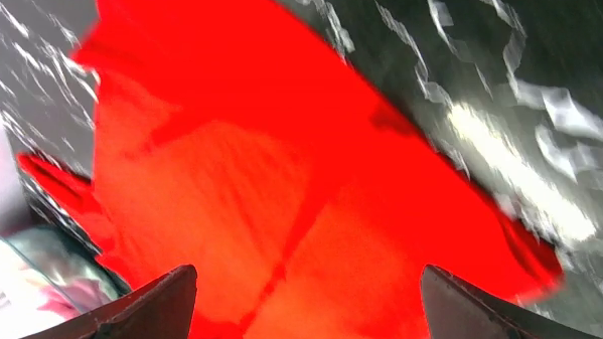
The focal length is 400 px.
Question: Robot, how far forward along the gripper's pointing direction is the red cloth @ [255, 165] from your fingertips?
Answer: 14.2cm.

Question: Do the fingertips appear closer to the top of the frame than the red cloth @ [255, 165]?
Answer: No.

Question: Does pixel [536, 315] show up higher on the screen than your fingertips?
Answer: No.

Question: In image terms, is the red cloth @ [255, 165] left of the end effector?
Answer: Yes.

